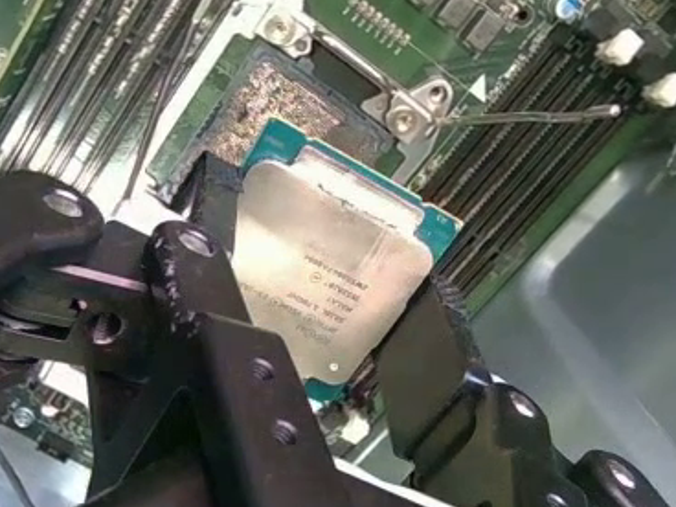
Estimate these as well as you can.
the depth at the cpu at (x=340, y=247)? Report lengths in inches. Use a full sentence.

Along the camera's viewing axis, the cpu at (x=340, y=247) is 5.9in out.

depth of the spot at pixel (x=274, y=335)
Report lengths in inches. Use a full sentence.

Seen from the camera, the spot at pixel (x=274, y=335) lies at a depth of 3.8in.

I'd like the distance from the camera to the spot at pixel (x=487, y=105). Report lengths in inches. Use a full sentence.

The camera is separated from the spot at pixel (x=487, y=105) by 9.3in.

